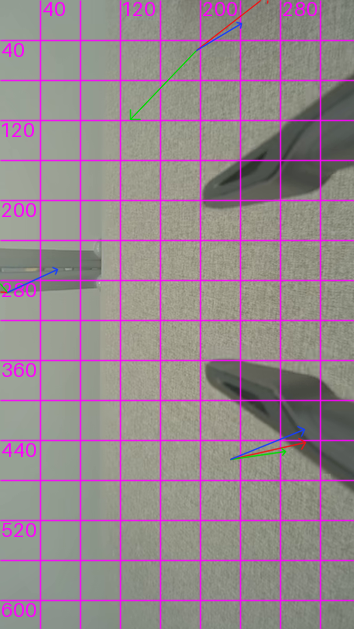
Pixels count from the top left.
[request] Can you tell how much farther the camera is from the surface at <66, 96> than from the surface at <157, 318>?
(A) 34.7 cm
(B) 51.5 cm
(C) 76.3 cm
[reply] A
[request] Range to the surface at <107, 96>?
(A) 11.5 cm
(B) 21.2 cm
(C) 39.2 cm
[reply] C
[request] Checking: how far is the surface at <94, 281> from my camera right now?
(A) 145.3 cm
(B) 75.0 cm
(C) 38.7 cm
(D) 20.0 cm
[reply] B
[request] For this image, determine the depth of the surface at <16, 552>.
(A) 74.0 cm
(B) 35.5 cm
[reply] A
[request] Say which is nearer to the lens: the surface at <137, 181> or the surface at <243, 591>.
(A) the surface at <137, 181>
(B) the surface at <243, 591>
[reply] B
